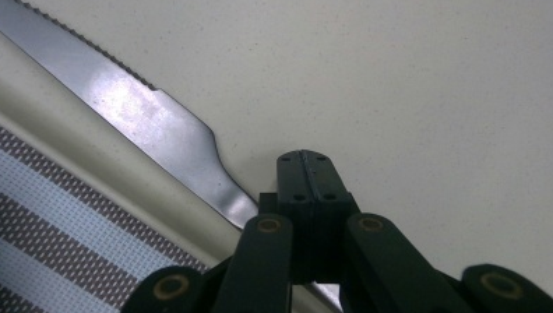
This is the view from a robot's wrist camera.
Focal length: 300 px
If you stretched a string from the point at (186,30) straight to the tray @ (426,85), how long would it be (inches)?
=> Around 4.1 in.
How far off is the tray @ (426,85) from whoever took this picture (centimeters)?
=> Around 13.2 cm.
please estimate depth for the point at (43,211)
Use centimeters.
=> Around 10.8 cm.
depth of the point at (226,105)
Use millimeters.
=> Around 118 mm.
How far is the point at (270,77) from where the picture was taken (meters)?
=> Around 0.122 m.
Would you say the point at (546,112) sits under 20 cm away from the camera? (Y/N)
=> Y.
